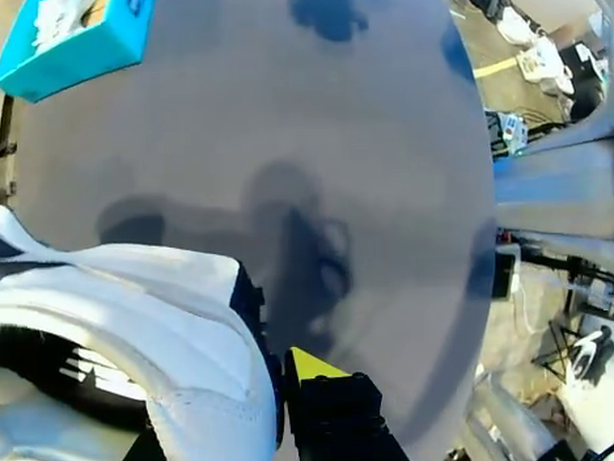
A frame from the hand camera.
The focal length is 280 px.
(1) Taking the spot at [83, 38] as the closer one, how much farther is the spot at [331, 32]?
[1] 171 mm [2] 316 mm [3] 92 mm
Solution: [1] 171 mm
(2) What distance is the spot at [214, 244] from the camera at?
[1] 225 mm [2] 678 mm [3] 391 mm
Solution: [3] 391 mm
(3) What's the distance to the spot at [299, 177] from the camera position?
[1] 847 mm [2] 403 mm
Solution: [2] 403 mm
(4) What's the distance to the spot at [369, 211] from the camera position?
[1] 418 mm [2] 95 mm [3] 199 mm
Solution: [1] 418 mm
(5) Please compute the straight-line distance between the spot at [331, 32] and the spot at [299, 177].
[1] 913 mm [2] 507 mm [3] 281 mm
Solution: [3] 281 mm
(6) Tell me the distance from the viewpoint to the spot at [368, 142].
[1] 215 mm [2] 414 mm
Solution: [2] 414 mm
